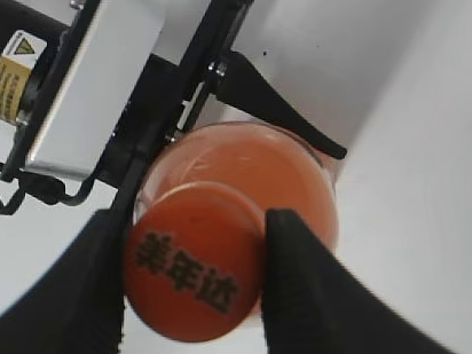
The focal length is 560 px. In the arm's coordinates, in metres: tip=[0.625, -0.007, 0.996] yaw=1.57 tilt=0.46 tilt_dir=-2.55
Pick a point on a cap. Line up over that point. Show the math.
Cap: pixel (194, 276)
Spot straight below the gripper: (196, 254)
Offset right in the picture: about 0.003 m
Offset up in the picture: about -0.001 m
Picture right, in the arm's axes = (cos(yaw), sin(yaw)) = (cos(1.57), sin(1.57)) = (0.001, 1.000)
Picture up, in the arm's axes = (-sin(yaw), cos(yaw)) = (-1.000, 0.001)
Move = offset right * picture right + offset up * picture up = 0.003 * (0.001, 1.000) + (-0.001) * (-1.000, 0.001) = (0.001, 0.003) m
New position = tip + move = (0.625, -0.007) + (0.001, 0.003) = (0.626, -0.004) m
Length of the move = sqrt(0.001^2 + 0.003^2) = 0.003 m
Lined up to begin with (within 0.02 m)? 0.003 < 0.02, so yes
